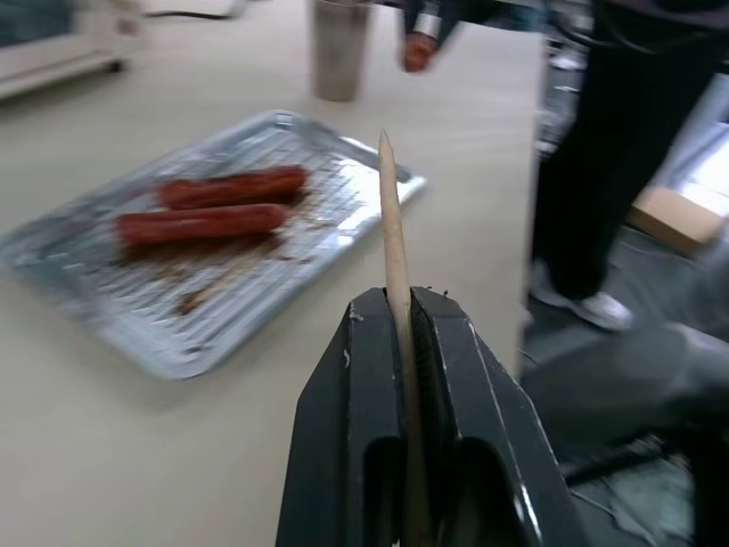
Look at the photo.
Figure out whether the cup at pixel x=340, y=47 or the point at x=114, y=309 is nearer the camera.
The point at x=114, y=309
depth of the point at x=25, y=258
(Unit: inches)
8.4 inches
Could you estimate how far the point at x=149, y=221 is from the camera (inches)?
9.2 inches
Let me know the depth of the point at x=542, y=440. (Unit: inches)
2.4 inches
